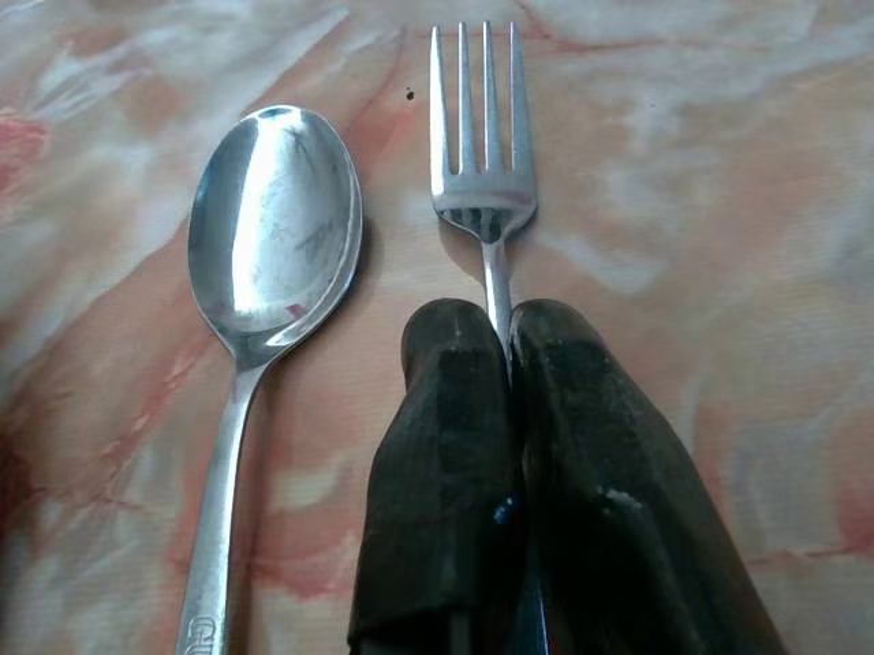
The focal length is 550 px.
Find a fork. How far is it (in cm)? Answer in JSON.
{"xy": [489, 204], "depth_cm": 12.4}
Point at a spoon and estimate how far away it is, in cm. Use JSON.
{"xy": [275, 232], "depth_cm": 12.6}
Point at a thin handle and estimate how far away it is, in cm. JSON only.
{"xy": [205, 621], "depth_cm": 8.7}
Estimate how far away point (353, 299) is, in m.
0.115
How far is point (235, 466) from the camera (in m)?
0.101
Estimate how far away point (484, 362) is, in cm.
7.4
